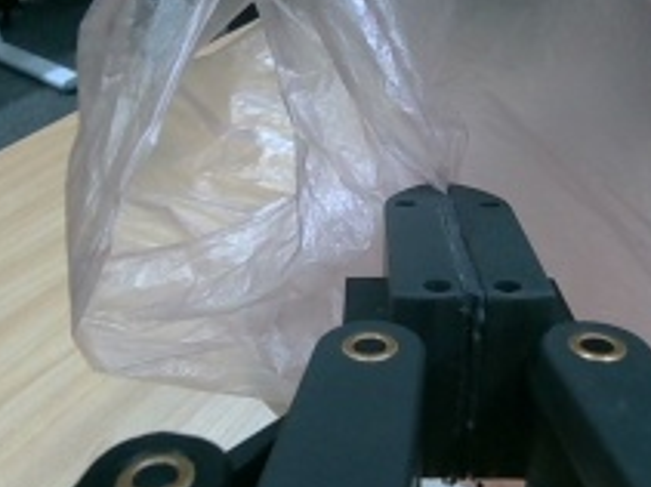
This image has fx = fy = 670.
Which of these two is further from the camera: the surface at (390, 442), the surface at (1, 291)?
the surface at (1, 291)
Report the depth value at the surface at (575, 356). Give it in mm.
approx. 73 millimetres
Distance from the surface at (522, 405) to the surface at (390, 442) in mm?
approx. 31 millimetres
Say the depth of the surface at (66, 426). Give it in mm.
approx. 315 millimetres
